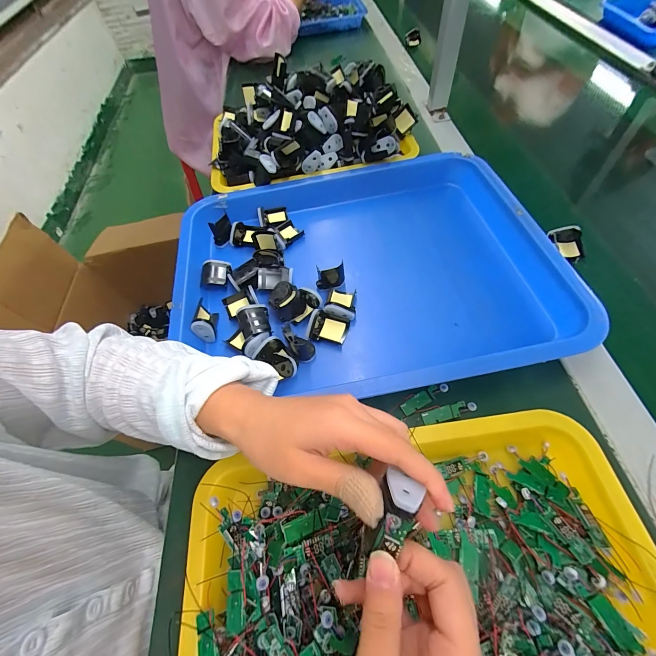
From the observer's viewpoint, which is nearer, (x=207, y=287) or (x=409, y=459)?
(x=409, y=459)

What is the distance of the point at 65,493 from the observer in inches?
8.55

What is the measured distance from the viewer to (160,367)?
0.824ft

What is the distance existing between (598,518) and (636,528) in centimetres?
2.1

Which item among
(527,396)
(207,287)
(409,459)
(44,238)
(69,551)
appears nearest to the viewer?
(409,459)

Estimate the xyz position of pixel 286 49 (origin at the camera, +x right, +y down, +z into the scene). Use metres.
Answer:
(-0.109, -0.728, 0.811)

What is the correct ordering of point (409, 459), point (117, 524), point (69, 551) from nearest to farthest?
point (409, 459)
point (69, 551)
point (117, 524)

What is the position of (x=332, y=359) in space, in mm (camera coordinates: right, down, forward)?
(5, 35, 342)

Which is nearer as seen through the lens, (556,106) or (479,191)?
(479,191)

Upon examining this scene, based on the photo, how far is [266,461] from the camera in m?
0.189

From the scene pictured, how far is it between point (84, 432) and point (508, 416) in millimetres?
370

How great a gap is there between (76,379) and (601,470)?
1.376 ft

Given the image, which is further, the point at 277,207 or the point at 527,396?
the point at 277,207

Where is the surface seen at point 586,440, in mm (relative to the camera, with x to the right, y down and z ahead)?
(206, 90, 247)

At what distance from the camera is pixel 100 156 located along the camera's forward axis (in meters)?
2.038

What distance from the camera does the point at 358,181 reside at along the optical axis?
1.508 feet

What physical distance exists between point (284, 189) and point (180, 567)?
0.446 m

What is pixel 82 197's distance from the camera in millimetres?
1833

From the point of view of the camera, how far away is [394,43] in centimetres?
76.6

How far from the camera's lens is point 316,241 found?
1.517 ft

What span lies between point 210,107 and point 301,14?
0.345m

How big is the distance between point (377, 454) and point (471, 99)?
1619 mm

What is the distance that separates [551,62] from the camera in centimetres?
160.6
